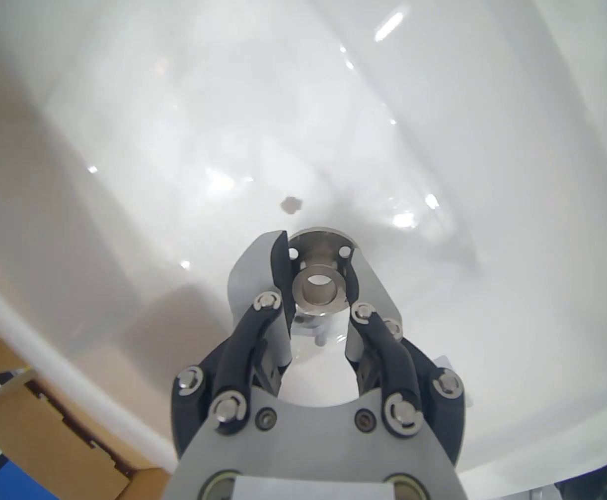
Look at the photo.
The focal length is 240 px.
Measured in 3D, the distance from point x=118, y=137 to the silver flanged metal bushing at x=319, y=286 is 0.156 m.
In this image, the depth of the silver flanged metal bushing at x=319, y=286 is roughly 0.130 m.
The distance from the camera to point x=96, y=261 minus the distance to point x=238, y=41 comes out to 0.055 m.
